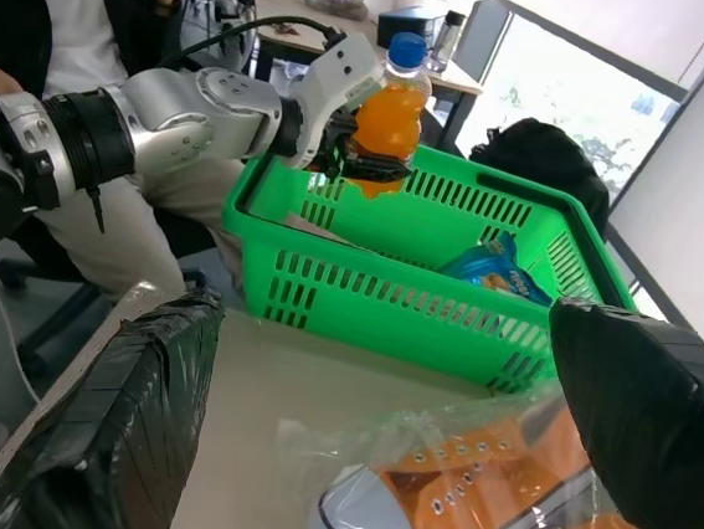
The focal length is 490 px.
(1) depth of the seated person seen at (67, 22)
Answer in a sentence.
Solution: Looking through the camera, the seated person seen at (67, 22) is about 84.7 cm away.
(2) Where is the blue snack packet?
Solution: In the green basket
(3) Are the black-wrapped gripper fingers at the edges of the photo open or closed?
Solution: The gripper is open, with its two fingers wide apart.
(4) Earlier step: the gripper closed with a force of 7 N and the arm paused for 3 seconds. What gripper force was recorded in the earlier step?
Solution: The recorded gripper force was 7 N.
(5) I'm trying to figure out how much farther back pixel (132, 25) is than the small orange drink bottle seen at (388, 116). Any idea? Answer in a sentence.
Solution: The depth offset of pixel (132, 25) relative to the small orange drink bottle seen at (388, 116) is 47.0 cm.
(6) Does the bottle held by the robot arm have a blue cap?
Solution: Yes, the bottle's cap is blue.
